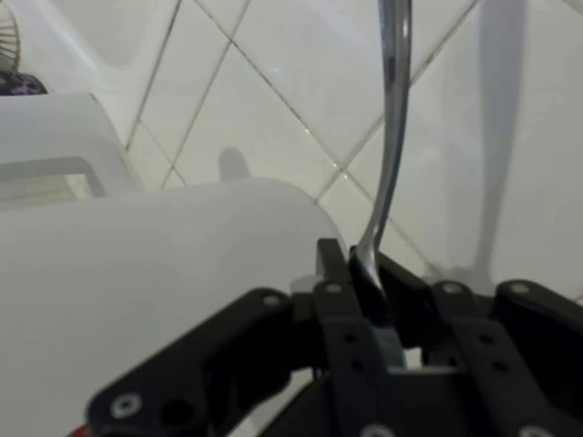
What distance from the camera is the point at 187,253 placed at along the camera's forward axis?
172mm

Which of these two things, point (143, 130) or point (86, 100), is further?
point (86, 100)

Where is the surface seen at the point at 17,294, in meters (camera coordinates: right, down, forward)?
(-0.081, 0.023, 0.128)

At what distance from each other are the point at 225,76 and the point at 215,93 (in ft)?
0.048

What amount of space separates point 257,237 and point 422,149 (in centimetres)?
8.5

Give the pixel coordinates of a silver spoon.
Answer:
(396,108)

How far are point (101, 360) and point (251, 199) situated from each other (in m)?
0.110

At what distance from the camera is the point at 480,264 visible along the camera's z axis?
200 mm

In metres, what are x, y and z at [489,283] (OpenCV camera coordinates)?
(0.086, 0.028, 0.200)

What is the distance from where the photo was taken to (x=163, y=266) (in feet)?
0.531

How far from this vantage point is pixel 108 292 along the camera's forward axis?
0.144m

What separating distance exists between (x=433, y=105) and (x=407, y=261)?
2.98 inches

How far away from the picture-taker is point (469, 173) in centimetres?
19.5

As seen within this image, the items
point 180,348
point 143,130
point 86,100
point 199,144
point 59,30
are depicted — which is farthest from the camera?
point 59,30

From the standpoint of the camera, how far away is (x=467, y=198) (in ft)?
0.649

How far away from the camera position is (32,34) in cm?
46.1

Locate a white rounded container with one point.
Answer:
(93, 291)

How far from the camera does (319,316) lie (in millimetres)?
112

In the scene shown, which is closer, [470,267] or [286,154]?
[470,267]
